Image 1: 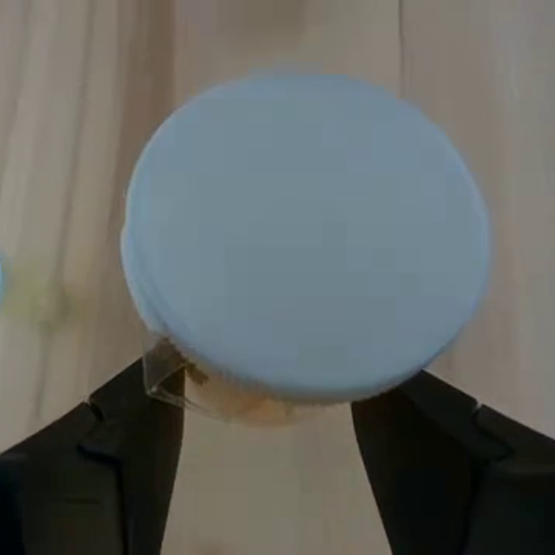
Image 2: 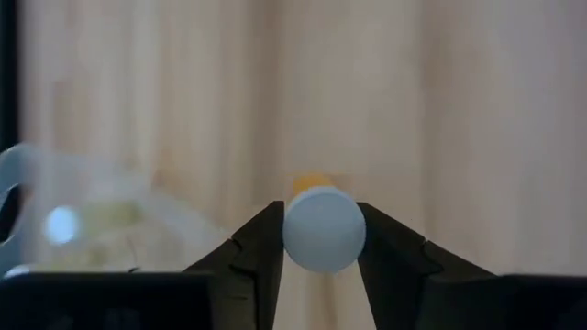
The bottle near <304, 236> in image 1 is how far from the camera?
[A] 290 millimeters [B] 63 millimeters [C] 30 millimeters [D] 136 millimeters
[B]

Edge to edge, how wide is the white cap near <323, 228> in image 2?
25 millimeters

